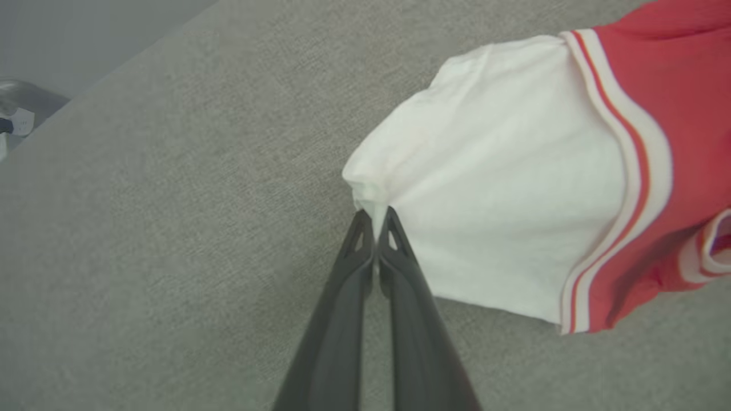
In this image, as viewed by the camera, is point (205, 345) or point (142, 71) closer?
point (205, 345)

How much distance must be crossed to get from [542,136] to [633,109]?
0.164 feet

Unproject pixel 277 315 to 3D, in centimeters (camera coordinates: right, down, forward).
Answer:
(-4.5, 6.3, 14.4)

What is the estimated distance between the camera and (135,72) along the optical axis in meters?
0.182

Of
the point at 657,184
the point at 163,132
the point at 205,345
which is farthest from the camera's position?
the point at 163,132

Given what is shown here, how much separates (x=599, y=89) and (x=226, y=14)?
224 mm

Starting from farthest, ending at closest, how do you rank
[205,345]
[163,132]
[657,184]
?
[163,132], [205,345], [657,184]

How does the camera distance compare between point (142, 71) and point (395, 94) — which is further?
point (142, 71)

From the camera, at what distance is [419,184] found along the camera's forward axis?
123 mm

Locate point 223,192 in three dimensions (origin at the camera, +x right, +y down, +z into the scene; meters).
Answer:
(-0.079, -0.002, 0.155)

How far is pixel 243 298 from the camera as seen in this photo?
146 millimetres

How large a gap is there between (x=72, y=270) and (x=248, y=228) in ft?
0.387

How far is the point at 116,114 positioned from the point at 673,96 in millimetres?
317

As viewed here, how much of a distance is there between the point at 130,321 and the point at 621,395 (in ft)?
0.864

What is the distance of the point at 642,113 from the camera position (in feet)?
0.430

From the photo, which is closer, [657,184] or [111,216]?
[657,184]

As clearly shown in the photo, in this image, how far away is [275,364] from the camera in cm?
14.1

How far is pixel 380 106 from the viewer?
153 mm

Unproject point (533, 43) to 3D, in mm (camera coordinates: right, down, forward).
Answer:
(89, -81, 144)

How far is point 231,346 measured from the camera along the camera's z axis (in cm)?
14.4

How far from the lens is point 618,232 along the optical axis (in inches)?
5.05

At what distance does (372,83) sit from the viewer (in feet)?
0.512

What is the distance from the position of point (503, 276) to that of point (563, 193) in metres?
0.047
